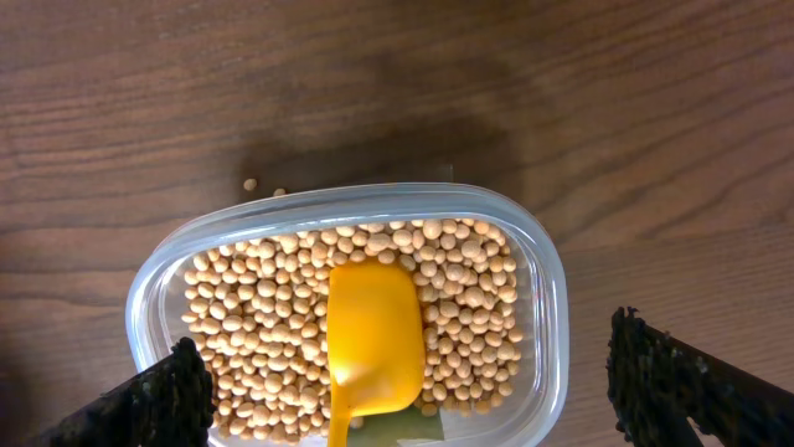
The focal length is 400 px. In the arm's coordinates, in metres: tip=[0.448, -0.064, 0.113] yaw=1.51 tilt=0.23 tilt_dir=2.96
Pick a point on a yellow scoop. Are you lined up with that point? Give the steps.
Yellow scoop: pixel (376, 345)
Going straight down, the gripper lands at: (389, 276)
Offset right in the image ≈ -0.005 m
Offset up in the image ≈ -0.024 m
Image right, in the arm's axes = (cos(yaw), sin(yaw)) = (cos(1.51), sin(1.51)) = (0.061, 0.998)
Image up, in the arm's axes = (-sin(yaw), cos(yaw)) = (-0.998, 0.061)
Move = offset right × image right + offset up × image up = -0.005 × (0.061, 0.998) + (-0.024) × (-0.998, 0.061) = (0.024, -0.006) m
New position = tip + move = (0.448, -0.064) + (0.024, -0.006) = (0.472, -0.070) m
Distance to move = √(0.024² + (-0.006)²) = 0.025 m
Lined up (within 0.02 m)? 0.025 ≥ 0.02, so no
